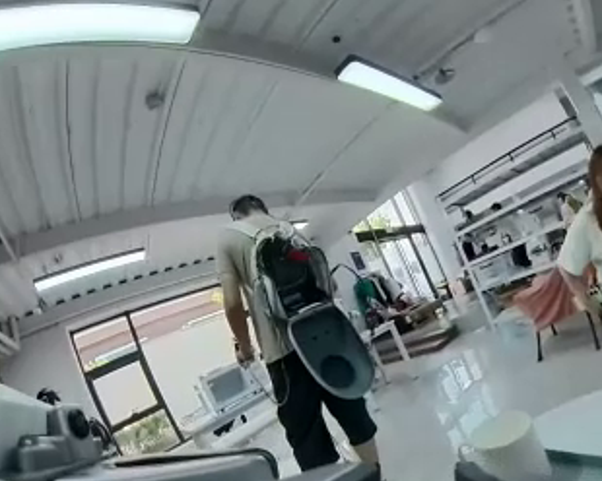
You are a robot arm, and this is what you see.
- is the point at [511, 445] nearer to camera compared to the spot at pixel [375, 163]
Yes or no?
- yes
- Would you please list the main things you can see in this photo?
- I can see people, ceiling lights, large windows, white shelves, tables, a monitor-like object and a shiny floor.
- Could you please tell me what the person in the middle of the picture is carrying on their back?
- It is a backpack with a grey, rounded object hanging at its lower end.
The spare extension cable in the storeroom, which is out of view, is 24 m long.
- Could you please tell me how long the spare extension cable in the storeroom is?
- The spare extension cable is 24 m long.
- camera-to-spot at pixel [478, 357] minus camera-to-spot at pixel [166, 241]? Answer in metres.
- Roughly -1.60 metres.
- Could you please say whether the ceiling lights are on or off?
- Switched on
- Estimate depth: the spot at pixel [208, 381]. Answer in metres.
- It's 1.58 metres away.
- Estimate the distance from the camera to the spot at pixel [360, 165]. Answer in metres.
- Approximately 4.09 metres.
